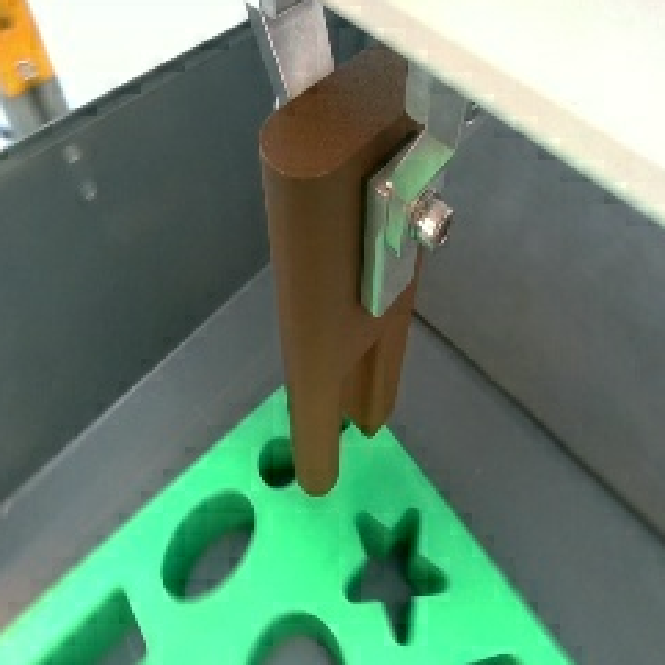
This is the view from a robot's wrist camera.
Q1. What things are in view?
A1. Brown two-pronged piece, metal brackets, green board with cut-outs, grey bin

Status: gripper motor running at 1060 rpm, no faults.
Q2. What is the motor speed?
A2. The gripper motor is running at 1060 rpm.

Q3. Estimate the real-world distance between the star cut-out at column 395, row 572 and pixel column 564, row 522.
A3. Roughly 12.6 centimetres

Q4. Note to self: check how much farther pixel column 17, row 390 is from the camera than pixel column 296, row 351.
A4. Roughly 13.5 centimetres

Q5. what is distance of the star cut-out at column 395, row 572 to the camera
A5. Roughly 27.9 centimetres

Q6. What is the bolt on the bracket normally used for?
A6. Fastening parts together

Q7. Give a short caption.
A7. Gripper above a shape board

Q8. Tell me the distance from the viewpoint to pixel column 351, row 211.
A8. Roughly 11.9 centimetres

